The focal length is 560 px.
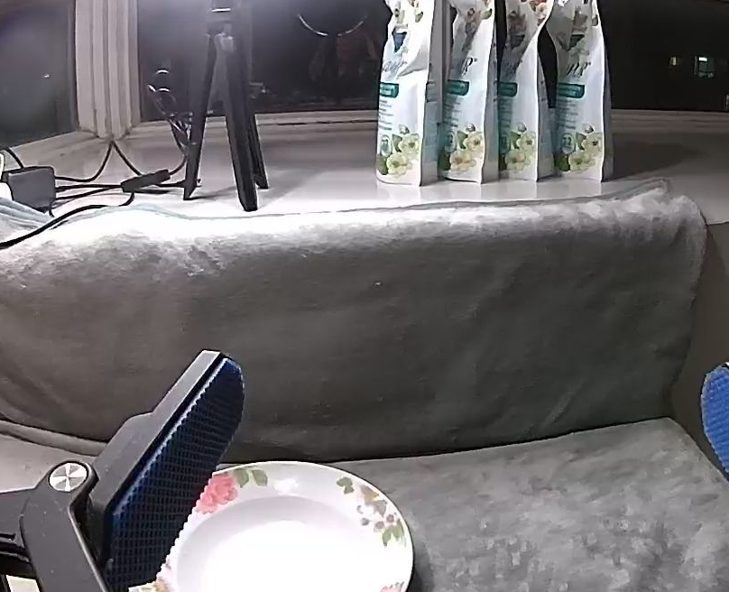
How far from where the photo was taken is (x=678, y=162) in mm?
627

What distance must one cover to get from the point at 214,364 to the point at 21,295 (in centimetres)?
39.1

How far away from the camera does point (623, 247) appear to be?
392 mm

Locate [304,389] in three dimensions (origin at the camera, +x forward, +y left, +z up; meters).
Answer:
(0.435, 0.048, -0.074)

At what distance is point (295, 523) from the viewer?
0.378m

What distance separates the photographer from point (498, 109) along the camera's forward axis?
548 millimetres

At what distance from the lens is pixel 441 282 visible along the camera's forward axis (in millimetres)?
406

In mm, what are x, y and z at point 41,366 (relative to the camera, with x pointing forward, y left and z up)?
(432, 289, -73)

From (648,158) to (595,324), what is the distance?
14.67 inches

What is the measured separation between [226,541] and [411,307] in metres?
0.224

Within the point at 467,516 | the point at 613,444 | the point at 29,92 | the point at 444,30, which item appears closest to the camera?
the point at 467,516

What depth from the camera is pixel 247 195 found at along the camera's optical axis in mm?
483

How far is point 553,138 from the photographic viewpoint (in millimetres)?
557

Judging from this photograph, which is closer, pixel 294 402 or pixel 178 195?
pixel 294 402

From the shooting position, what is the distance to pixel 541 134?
0.530 metres

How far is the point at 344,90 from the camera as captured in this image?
45.40 inches

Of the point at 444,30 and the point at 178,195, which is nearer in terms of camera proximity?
the point at 444,30

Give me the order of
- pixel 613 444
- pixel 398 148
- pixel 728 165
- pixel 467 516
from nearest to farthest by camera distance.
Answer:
pixel 467 516
pixel 613 444
pixel 398 148
pixel 728 165

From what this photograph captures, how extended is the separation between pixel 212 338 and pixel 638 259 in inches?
13.12

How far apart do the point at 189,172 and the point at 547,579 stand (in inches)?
18.33

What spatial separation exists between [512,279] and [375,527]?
206mm

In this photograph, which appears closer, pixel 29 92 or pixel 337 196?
pixel 337 196

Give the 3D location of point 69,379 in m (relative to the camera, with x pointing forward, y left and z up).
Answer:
(0.434, 0.259, -0.081)
